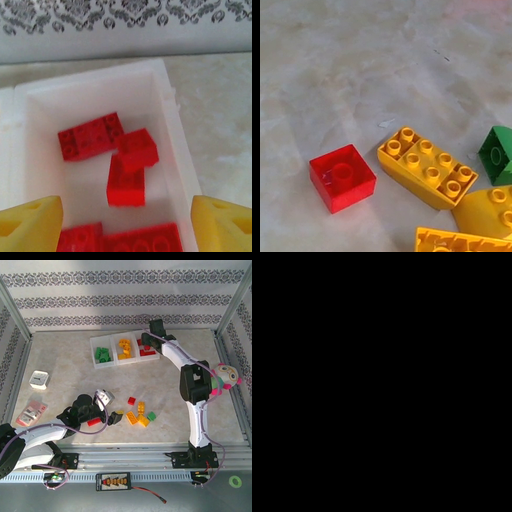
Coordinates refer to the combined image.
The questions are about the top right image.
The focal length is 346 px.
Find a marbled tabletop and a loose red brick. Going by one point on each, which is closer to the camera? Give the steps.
Marbled tabletop: at (275, 54), depth ≈ 31.7 cm
Loose red brick: at (341, 178), depth ≈ 21.8 cm
Depths: 21.8 < 31.7
Answer: loose red brick
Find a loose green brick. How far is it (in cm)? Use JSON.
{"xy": [506, 155], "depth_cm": 23.4}
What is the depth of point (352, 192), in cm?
21.1
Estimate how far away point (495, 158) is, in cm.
24.9
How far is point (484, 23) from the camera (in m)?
0.40
